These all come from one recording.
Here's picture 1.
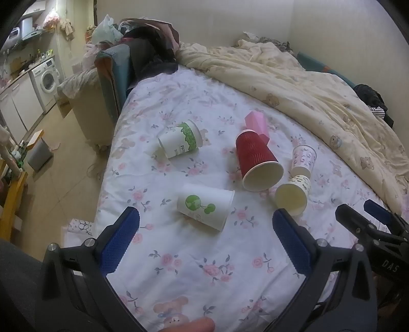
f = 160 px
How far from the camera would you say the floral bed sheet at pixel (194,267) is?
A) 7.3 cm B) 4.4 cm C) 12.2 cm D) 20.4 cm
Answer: D) 20.4 cm
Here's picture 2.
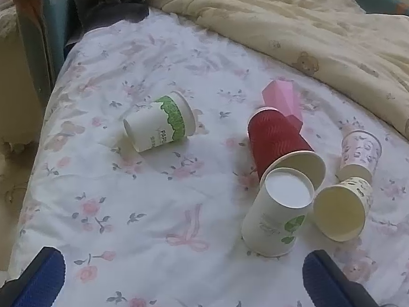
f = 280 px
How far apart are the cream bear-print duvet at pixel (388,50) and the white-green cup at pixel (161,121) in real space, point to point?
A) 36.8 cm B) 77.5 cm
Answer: B) 77.5 cm
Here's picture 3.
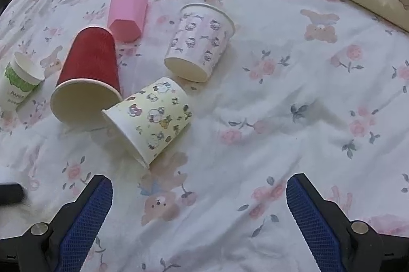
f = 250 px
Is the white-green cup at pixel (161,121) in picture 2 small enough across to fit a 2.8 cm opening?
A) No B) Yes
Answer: A) No
